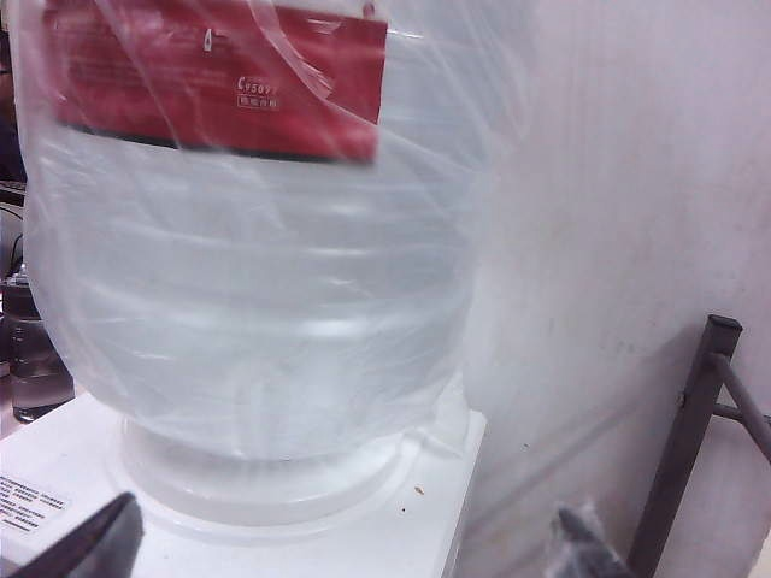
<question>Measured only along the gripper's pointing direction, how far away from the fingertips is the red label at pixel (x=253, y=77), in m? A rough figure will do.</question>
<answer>0.16</answer>
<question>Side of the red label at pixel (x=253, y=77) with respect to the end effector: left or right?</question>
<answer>left</answer>
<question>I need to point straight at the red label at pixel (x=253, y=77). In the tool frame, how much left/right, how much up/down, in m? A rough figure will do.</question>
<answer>left by 0.05, up by 0.04</answer>
